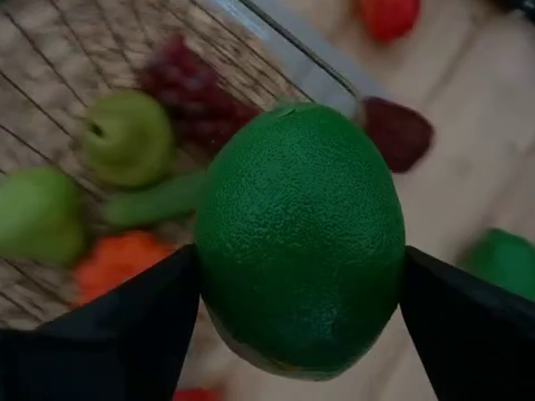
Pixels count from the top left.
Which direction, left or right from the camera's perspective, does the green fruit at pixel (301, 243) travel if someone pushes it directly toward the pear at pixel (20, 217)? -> left
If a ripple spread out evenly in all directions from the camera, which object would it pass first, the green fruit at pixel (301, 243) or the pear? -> the green fruit
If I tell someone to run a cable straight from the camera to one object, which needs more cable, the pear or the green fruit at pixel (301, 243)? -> the pear
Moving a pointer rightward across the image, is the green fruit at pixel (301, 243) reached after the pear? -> yes
